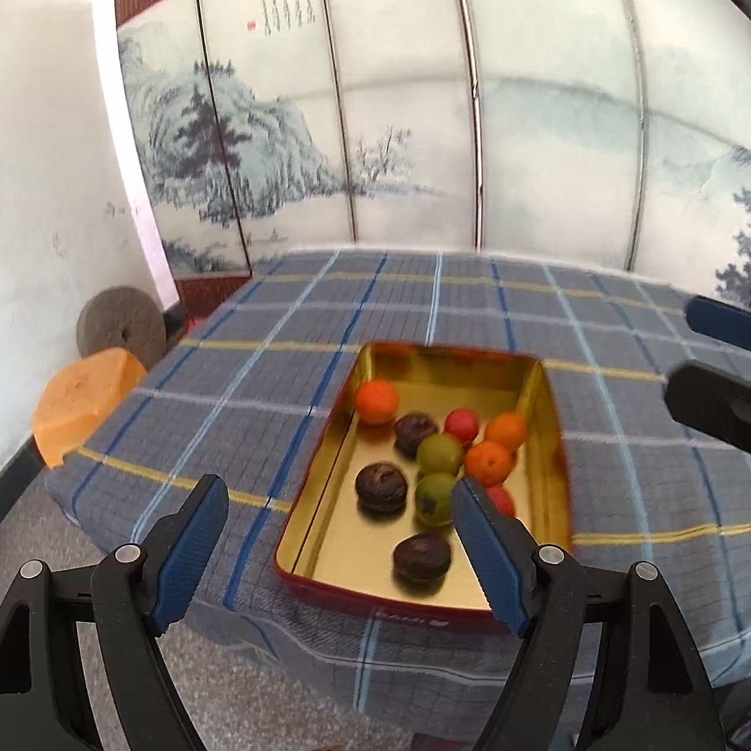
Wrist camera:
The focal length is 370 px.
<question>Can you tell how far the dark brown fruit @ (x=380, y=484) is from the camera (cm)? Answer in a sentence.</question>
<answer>In this image, the depth of the dark brown fruit @ (x=380, y=484) is roughly 25.0 cm.</answer>
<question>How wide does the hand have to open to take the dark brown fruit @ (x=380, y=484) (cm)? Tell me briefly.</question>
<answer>Measured across, the dark brown fruit @ (x=380, y=484) comes to 3.8 cm.</answer>
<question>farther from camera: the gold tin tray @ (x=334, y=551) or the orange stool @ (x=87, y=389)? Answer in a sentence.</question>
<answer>From the camera's viewpoint, the farther of the gold tin tray @ (x=334, y=551) and the orange stool @ (x=87, y=389) is the orange stool.</answer>
